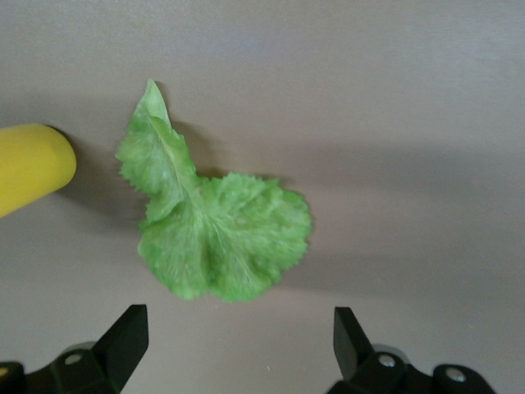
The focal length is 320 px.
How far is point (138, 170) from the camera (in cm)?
21.4
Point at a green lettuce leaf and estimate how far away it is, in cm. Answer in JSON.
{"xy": [217, 235], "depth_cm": 23.0}
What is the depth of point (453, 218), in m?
0.23
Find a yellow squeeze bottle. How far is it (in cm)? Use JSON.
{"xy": [29, 163], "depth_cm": 18.1}
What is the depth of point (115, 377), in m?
0.12
